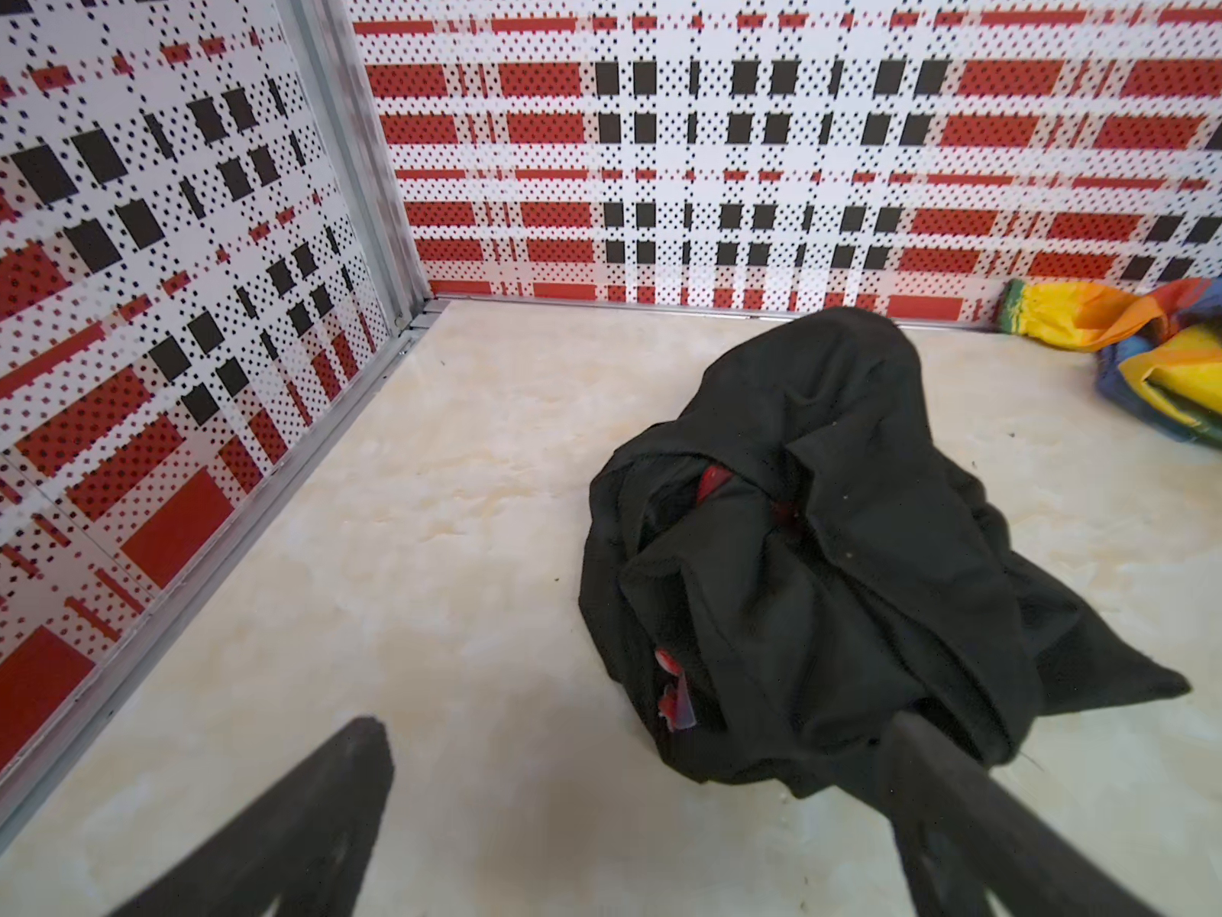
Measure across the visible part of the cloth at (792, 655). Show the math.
True size ≈ 17.4 cm
Edge pixels: (664, 760), (984, 499)
Size in the image = sqrt((984 - 664)^2 + (760 - 499)^2) = 413 px
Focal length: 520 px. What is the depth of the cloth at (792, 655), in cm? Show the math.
Depth = focal length * true size / size in the image = 520 * 17.4 / 413 = 21.9 cm
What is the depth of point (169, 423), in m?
0.334
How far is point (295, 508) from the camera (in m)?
0.323
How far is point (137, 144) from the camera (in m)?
0.301
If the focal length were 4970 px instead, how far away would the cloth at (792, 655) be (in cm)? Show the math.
Depth = focal length * true size / size in the image = 4970 * 17.4 / 413 = 209.4 cm
